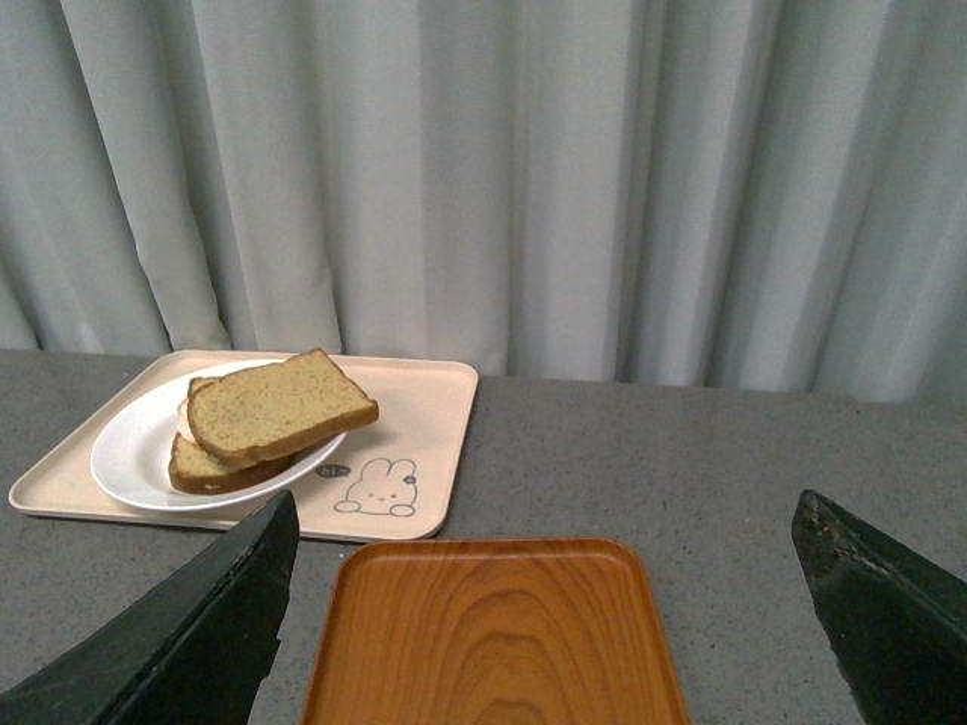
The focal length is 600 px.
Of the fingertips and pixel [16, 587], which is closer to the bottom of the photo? Pixel [16, 587] is closer to the bottom edge than the fingertips.
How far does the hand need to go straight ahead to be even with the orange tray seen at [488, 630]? Around 187 mm to go.
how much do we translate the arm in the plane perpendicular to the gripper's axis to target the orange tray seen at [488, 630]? 6 mm to the left and 287 mm down should do it.
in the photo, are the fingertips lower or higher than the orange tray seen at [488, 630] In the photo, the fingertips appear higher than the orange tray seen at [488, 630].
